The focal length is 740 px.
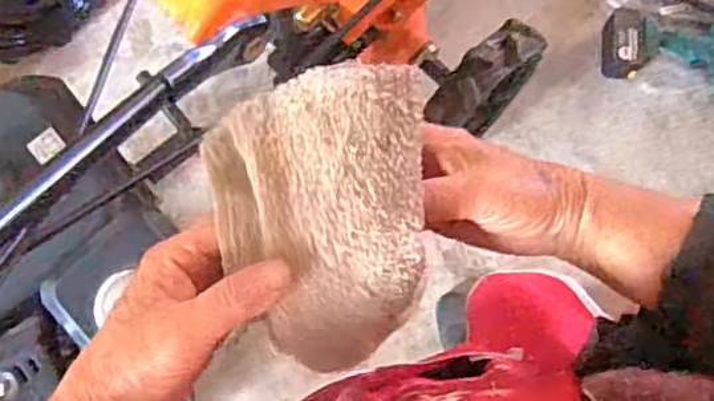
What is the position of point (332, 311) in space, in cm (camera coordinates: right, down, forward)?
(-1.2, 5.6, 37.3)

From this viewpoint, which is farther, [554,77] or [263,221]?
[554,77]

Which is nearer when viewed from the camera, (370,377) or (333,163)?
(333,163)

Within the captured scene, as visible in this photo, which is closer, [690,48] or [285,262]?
[285,262]

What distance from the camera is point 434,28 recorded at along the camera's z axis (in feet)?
4.548

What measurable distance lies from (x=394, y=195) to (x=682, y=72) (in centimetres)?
119.5

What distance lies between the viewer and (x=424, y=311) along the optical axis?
131.9cm

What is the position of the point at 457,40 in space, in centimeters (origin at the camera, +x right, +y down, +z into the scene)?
(18.9, -30.2, 140.2)

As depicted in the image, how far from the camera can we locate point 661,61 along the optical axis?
4.512ft

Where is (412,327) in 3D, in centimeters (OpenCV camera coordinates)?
(9.7, 22.3, 130.6)

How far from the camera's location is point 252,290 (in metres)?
0.343

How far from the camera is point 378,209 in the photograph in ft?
1.149

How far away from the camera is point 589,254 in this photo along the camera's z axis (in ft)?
1.290

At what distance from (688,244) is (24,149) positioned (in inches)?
24.46

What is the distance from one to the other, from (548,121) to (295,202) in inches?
43.44

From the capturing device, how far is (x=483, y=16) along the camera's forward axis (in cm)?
138.6

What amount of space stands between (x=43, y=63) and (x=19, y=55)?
0.140 ft

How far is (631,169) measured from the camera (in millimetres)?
1376

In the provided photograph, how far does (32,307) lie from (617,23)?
1.123 metres

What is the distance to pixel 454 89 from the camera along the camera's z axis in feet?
3.566

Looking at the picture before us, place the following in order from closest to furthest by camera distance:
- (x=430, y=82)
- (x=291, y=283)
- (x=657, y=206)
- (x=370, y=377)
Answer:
1. (x=291, y=283)
2. (x=657, y=206)
3. (x=370, y=377)
4. (x=430, y=82)

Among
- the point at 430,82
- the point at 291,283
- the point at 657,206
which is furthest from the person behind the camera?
the point at 430,82
